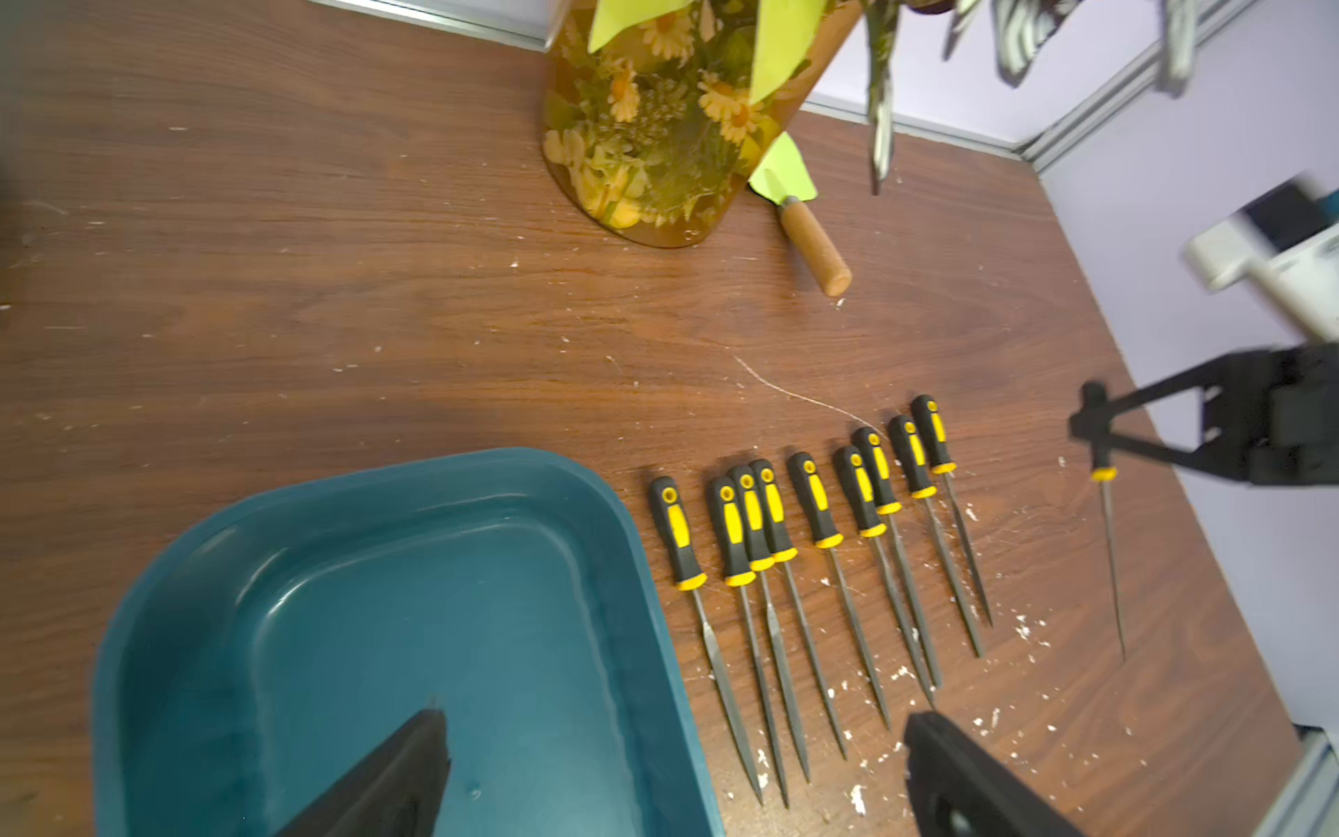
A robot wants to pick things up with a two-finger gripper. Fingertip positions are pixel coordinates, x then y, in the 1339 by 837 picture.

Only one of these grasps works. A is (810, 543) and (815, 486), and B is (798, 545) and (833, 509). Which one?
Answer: B

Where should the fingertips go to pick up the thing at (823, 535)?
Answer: [[791, 522], [833, 506]]

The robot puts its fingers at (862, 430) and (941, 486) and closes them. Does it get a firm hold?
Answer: No

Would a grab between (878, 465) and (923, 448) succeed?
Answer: No

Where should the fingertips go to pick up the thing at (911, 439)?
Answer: [[879, 411], [926, 508]]

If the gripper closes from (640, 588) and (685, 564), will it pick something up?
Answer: No

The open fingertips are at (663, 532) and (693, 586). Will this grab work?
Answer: No

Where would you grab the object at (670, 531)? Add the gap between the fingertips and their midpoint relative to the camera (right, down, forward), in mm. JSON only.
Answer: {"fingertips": [[651, 573], [707, 551]], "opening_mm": 38, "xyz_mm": [6, 60, 275]}

